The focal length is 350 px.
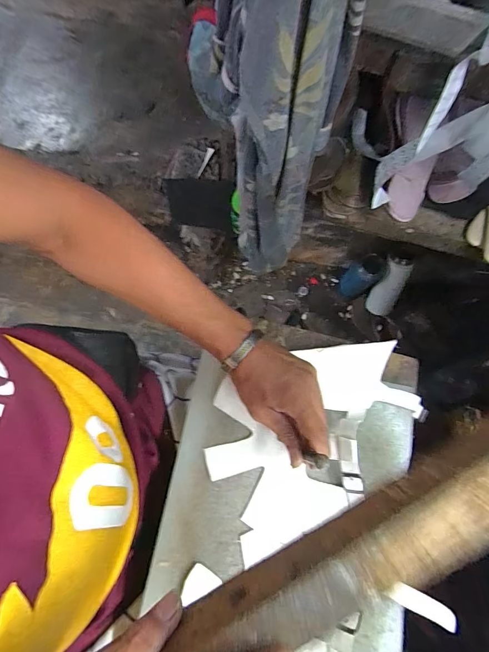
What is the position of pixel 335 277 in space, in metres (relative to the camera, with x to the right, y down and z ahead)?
(0.285, -0.151, 1.104)

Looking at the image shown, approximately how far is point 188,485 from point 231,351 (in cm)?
16.8

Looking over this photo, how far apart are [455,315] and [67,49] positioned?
1.502 m

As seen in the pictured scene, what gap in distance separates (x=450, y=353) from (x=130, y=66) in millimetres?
1340

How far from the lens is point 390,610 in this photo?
0.381 metres

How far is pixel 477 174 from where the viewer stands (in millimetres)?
434

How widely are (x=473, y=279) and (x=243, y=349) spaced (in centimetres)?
88.6

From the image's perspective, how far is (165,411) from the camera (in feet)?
1.511

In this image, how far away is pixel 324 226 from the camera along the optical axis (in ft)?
3.020

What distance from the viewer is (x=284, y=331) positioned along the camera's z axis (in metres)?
0.495

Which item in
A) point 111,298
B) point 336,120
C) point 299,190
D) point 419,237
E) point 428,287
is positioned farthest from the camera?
point 111,298

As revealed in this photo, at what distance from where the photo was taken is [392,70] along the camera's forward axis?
344 mm

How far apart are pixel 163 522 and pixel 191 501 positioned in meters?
0.037

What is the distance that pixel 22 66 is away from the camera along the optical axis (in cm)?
111.9

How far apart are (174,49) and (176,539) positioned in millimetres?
1363

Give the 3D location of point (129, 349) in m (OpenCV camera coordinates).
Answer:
(-0.168, 0.034, 0.511)

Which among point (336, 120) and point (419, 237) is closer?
point (336, 120)

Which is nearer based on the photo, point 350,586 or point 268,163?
point 350,586

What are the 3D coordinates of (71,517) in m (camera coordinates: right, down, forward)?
(-0.139, 0.154, 0.283)

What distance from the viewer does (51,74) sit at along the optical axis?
3.711 ft

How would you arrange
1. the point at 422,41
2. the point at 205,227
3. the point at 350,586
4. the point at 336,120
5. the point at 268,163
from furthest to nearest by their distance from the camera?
the point at 205,227 → the point at 336,120 → the point at 268,163 → the point at 422,41 → the point at 350,586

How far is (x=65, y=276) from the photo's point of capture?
1119 millimetres
